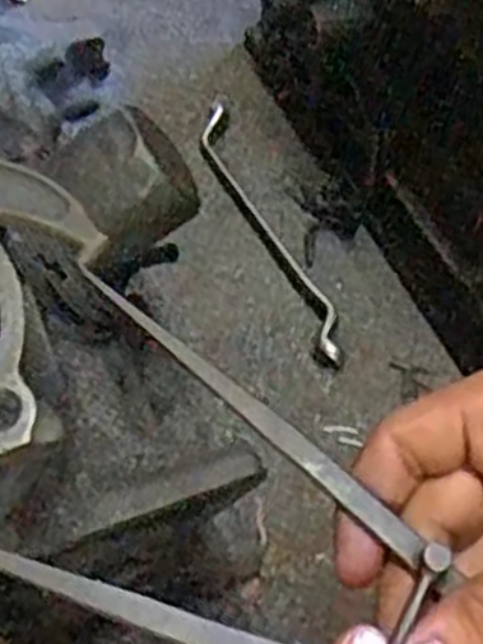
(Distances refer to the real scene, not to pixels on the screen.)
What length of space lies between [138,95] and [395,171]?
22.9 cm

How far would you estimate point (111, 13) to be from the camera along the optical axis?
0.768 metres

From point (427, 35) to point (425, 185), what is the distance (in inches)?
3.95

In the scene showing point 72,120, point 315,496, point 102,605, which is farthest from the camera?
point 72,120

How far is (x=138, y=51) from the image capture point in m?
0.742

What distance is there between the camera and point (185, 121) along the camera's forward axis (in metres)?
0.700

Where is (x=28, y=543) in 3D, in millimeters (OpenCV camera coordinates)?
(-82, 84, 377)

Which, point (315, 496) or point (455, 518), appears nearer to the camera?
point (455, 518)

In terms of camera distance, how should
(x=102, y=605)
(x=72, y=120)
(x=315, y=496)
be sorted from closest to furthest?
(x=102, y=605)
(x=315, y=496)
(x=72, y=120)

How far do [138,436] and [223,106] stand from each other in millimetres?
333

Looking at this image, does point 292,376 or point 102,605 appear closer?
point 102,605

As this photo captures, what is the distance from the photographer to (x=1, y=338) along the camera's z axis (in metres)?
0.315

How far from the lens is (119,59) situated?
0.731 meters

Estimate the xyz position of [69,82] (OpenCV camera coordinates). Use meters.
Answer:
(-0.127, -0.176, 0.676)

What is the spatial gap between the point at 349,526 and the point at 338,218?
0.393m

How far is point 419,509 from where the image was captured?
0.292m

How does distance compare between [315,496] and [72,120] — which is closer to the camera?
[315,496]

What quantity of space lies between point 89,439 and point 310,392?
203 mm

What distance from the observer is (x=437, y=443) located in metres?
0.286

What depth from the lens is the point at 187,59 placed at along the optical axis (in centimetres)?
74.1

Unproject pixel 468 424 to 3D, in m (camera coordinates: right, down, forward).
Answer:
(0.066, 0.029, 0.282)

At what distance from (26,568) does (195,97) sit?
0.499 metres

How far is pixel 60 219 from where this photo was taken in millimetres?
328
